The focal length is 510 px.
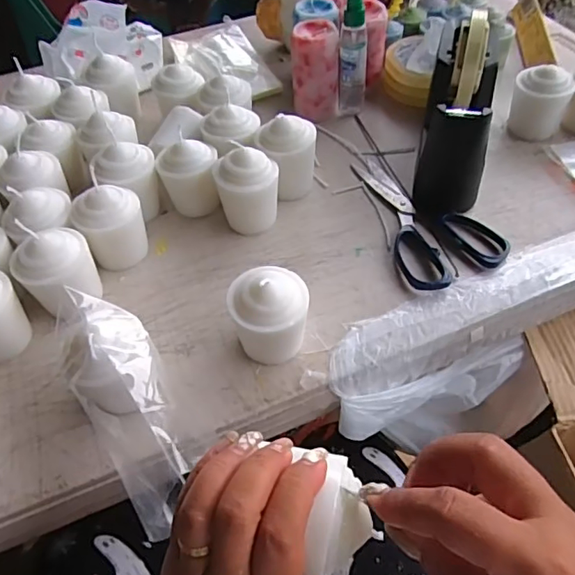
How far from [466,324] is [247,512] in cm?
26.3

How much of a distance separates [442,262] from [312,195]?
148mm

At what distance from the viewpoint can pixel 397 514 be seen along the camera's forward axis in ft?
0.694

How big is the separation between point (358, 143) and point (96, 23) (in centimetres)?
35.6

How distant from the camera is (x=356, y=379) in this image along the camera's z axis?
393 mm

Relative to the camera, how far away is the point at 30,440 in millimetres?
364

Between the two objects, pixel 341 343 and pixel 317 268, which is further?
pixel 317 268

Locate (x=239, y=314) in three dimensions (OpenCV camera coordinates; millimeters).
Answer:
(-34, 19, 357)

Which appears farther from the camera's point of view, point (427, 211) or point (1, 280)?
point (427, 211)

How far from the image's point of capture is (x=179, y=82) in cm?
55.4

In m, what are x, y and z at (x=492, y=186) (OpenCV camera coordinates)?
(0.206, -0.102, 0.513)

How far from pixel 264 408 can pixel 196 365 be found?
0.212 ft

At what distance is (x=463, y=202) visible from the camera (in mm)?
481

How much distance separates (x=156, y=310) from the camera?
43.0cm

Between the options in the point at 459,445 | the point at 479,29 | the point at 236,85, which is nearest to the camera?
the point at 459,445

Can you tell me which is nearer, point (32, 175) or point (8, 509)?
point (8, 509)

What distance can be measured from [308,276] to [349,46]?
269 millimetres

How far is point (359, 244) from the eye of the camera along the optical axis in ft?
1.535

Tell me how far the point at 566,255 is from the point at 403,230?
14.2cm

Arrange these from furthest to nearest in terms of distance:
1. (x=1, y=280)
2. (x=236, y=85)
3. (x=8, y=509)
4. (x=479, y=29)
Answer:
(x=236, y=85), (x=479, y=29), (x=1, y=280), (x=8, y=509)

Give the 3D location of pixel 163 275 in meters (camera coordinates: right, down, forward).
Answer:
(-0.111, -0.011, 0.455)

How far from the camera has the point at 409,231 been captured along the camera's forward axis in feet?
1.536

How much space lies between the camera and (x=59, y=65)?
0.594m
